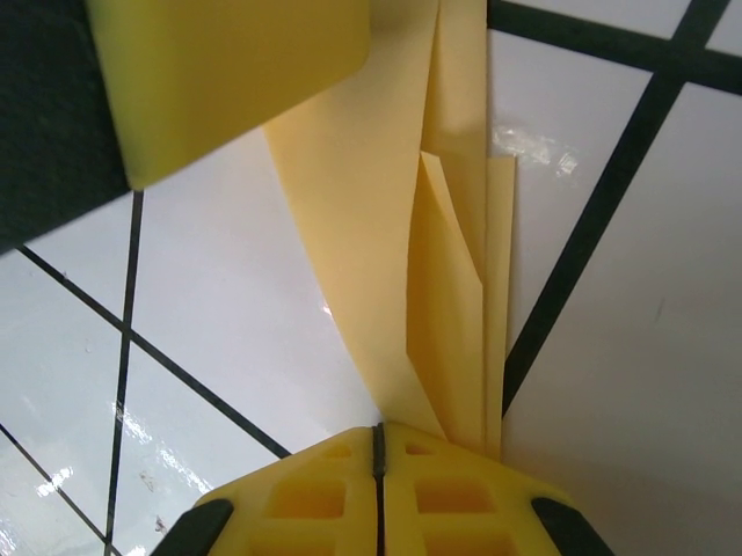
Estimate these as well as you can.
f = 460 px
The distance separating the yellow paper at pixel 343,147 from the fingertips is six centimetres.
